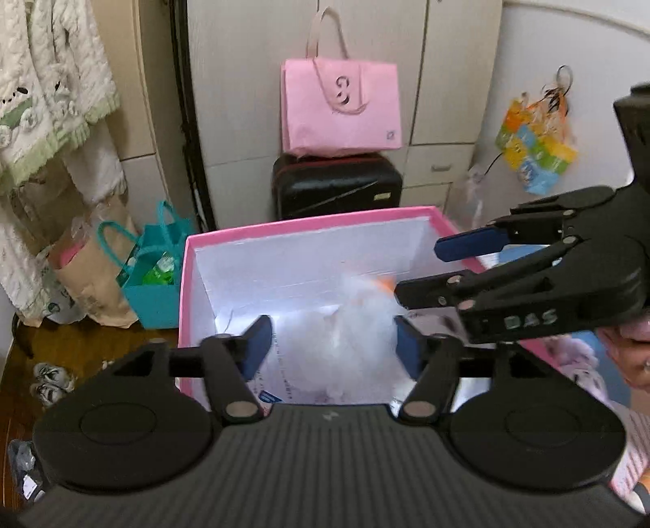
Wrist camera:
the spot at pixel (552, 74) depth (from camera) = 25.9 inches
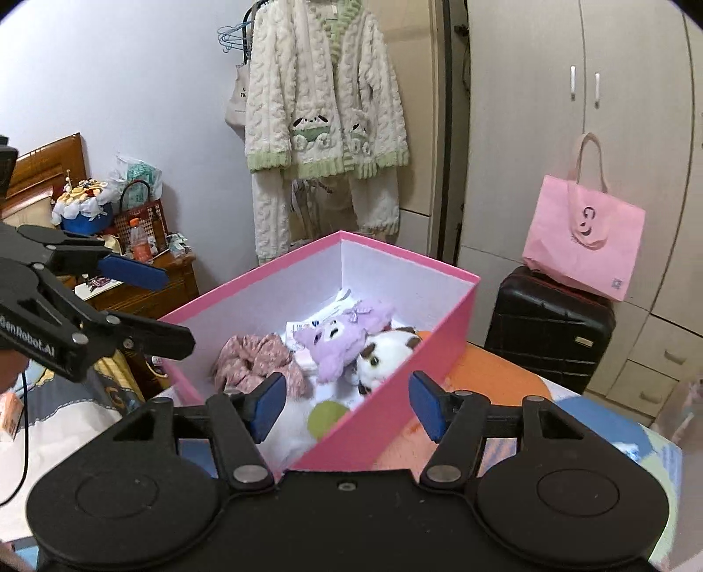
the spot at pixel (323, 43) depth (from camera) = 29.5 inches
